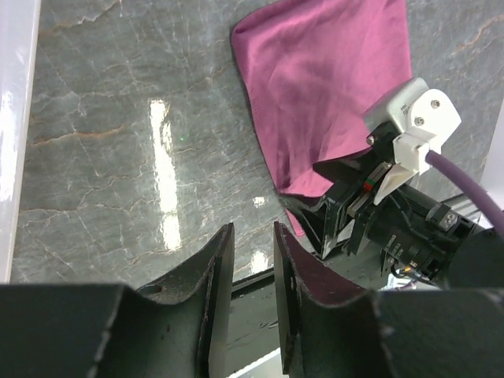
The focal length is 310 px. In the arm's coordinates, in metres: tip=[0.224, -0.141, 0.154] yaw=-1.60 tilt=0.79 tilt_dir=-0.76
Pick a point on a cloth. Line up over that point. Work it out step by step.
Cloth: at (317, 61)
Spot straight below the gripper: (159, 167)
Gap right in the picture ≈ 0.179 m
Gap up in the picture ≈ 0.091 m
Picture right, in the arm's axes = (cos(yaw), sin(yaw)) = (cos(-1.60), sin(-1.60)) = (-0.029, -1.000)
Picture up, in the arm's axes = (-sin(yaw), cos(yaw)) = (1.000, -0.029)
Move = gap right × picture right + gap up × picture up = 0.179 × (-0.029, -1.000) + 0.091 × (1.000, -0.029) = (0.086, -0.182) m
Goal = tip + move = (0.224, -0.141) + (0.086, -0.182) = (0.310, -0.323) m
Length of the move = √(0.086² + (-0.182)²) = 0.201 m
Lined up before moving (within 0.02 m)? 0.201 ≥ 0.02, so no
